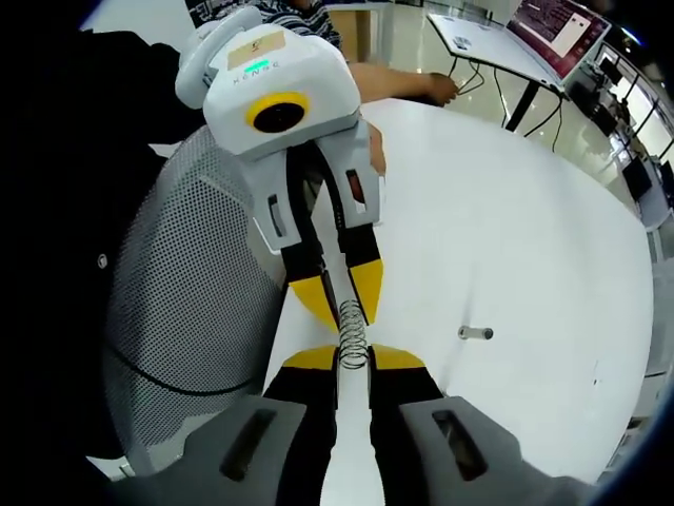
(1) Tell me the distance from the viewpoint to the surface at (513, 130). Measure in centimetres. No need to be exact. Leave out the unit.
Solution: 53
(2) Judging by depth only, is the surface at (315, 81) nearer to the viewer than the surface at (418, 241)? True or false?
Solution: true
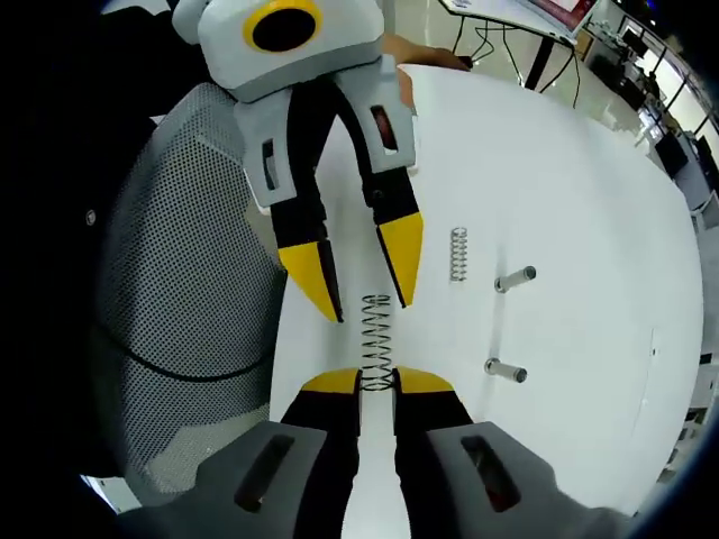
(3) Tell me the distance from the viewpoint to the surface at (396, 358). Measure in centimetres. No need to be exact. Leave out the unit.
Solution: 21
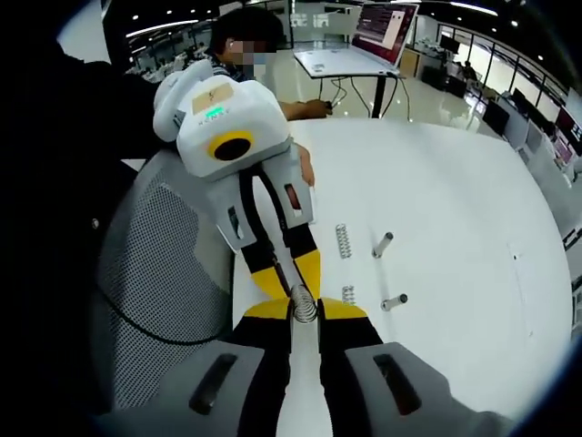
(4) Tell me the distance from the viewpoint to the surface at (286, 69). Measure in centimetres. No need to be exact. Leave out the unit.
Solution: 273
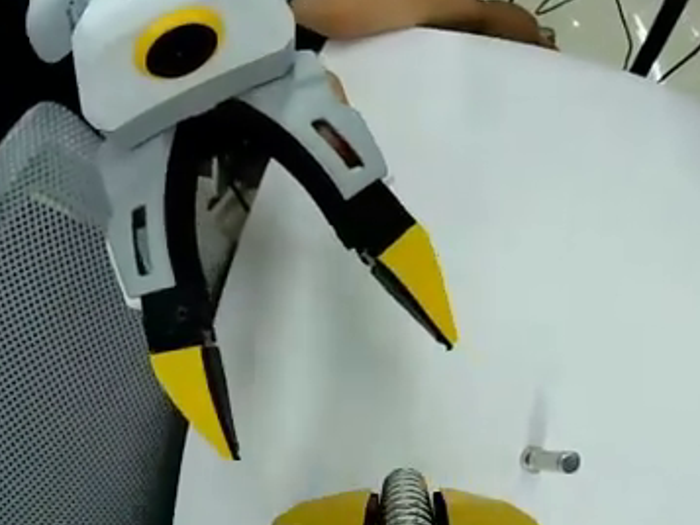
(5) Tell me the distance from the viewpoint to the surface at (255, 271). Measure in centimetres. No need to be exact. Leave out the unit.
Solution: 29
